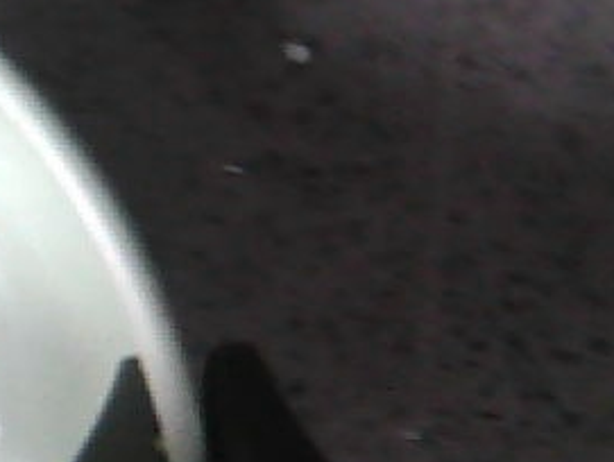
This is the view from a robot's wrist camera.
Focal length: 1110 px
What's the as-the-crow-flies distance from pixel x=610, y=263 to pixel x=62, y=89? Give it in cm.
Approx. 8.6 cm.

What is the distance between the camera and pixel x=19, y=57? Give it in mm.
Approx. 166 mm.

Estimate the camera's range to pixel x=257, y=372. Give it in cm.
Approx. 10.8 cm.

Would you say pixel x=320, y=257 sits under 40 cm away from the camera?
Yes.

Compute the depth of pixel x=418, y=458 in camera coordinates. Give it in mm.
Approx. 177 mm.

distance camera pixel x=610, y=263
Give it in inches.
Approx. 6.8 in.

